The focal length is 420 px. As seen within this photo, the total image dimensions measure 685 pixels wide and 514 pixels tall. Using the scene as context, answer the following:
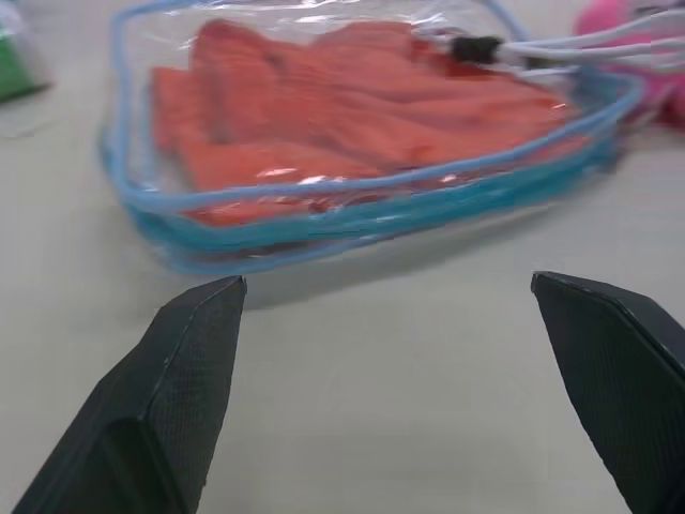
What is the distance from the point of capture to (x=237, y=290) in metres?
0.094

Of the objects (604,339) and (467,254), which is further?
(467,254)

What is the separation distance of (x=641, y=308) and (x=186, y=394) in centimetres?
7.6

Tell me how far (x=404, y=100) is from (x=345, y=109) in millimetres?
33

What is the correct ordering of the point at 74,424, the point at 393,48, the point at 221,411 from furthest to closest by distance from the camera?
the point at 393,48, the point at 221,411, the point at 74,424

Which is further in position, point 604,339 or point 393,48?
point 393,48

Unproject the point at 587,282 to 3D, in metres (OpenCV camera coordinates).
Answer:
(0.050, 0.005, 0.086)

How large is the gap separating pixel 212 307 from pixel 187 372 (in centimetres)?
1.5

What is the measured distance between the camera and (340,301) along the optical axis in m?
0.150

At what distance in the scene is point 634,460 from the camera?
66 millimetres

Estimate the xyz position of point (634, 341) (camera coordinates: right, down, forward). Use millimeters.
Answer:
(47, 13, 67)

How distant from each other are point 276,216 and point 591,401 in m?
0.117

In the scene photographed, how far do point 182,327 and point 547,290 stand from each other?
3.03 inches

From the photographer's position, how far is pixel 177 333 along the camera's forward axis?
6.6cm

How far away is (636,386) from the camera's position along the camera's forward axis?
0.065 meters

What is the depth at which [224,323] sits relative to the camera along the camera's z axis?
0.084m

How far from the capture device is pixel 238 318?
95 millimetres

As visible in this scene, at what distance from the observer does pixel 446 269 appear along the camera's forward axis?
0.521ft

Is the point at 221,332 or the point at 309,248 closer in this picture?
the point at 221,332

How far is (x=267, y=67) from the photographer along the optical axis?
0.809ft

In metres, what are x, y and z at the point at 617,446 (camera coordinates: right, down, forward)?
(0.046, 0.032, 0.070)

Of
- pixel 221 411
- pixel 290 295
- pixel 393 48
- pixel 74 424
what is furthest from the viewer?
pixel 393 48
